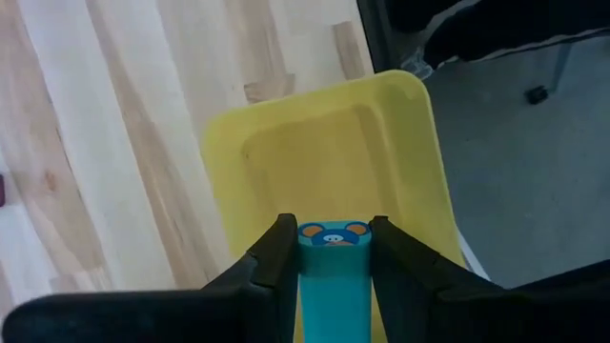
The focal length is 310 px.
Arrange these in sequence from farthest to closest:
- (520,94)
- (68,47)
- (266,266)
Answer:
(520,94)
(68,47)
(266,266)

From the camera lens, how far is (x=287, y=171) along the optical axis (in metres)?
0.237

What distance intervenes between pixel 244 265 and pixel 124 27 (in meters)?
0.228

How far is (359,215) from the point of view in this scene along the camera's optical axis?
0.802 feet

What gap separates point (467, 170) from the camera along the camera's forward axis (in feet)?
3.510

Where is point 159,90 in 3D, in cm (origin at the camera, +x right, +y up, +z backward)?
(-10.8, 6.1, -22.4)

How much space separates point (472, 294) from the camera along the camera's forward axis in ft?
0.182

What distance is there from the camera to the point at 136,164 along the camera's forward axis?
227 mm

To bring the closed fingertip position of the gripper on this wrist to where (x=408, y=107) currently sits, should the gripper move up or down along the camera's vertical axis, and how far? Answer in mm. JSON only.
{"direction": "up", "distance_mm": 62}

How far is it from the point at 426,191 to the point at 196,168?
6.49 inches

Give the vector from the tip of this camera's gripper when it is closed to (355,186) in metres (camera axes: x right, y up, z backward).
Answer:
(0.028, 0.010, -0.132)

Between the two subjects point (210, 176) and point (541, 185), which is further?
point (541, 185)

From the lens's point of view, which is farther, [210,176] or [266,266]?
[210,176]

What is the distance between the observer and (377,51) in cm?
23.4

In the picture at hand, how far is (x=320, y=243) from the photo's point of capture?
0.088 meters

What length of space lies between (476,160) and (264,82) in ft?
3.426

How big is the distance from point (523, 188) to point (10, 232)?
52.07 inches

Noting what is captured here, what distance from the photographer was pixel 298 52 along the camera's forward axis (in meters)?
0.230

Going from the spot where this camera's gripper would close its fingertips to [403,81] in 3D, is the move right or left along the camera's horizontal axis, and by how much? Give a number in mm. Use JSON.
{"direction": "right", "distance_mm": 46}

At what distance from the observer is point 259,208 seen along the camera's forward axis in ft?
0.777

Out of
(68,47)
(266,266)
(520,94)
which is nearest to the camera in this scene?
(266,266)

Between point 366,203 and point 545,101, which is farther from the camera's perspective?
point 545,101

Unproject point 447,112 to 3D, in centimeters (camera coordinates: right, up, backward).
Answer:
(47.5, 21.0, -104.5)

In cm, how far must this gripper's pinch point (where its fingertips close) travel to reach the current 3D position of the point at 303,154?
13.2

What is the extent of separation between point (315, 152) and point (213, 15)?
4.88 inches

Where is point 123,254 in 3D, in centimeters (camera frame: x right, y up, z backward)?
(-13.9, -6.1, -23.2)

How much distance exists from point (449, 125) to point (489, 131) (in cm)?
15.0
